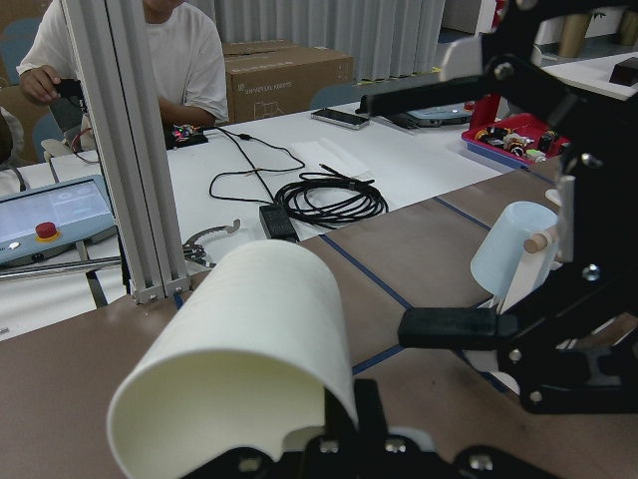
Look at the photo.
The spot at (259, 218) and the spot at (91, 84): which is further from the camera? Of the spot at (259, 218) and the spot at (91, 84), the camera is farther from the spot at (259, 218).
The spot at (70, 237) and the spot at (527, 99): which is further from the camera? Of the spot at (70, 237) and the spot at (527, 99), the camera is farther from the spot at (70, 237).
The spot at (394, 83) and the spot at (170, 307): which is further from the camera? Of the spot at (394, 83) and the spot at (170, 307), the camera is farther from the spot at (170, 307).
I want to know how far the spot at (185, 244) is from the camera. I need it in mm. The distance between the lens and the spot at (185, 244) is 773 millimeters.
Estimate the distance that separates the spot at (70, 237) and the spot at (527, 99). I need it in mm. The Euclidean distance from the spot at (70, 237) to the spot at (527, 99) measures 770 millimeters.
